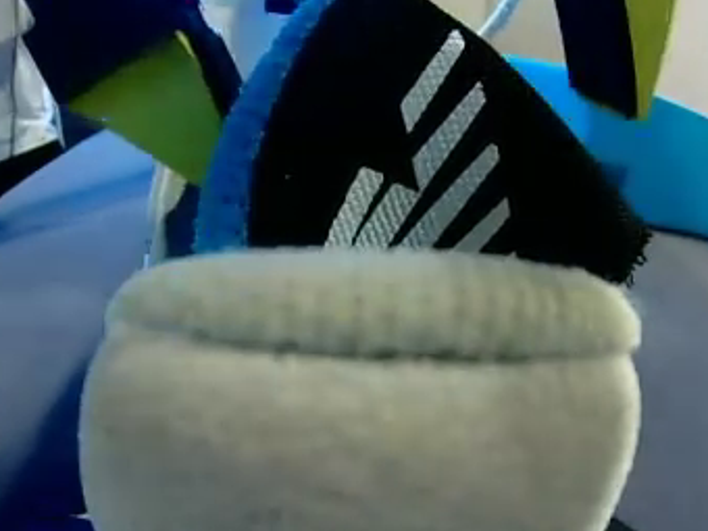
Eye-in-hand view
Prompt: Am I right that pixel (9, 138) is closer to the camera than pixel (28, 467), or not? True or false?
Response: False

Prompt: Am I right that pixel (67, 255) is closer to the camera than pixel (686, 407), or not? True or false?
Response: False

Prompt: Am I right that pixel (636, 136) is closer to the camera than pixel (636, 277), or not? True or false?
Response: False

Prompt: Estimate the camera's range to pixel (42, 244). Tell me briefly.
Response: Looking through the camera, pixel (42, 244) is about 301 millimetres away.

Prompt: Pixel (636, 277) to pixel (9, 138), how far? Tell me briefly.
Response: The direct distance between pixel (636, 277) and pixel (9, 138) works out to 1102 millimetres.

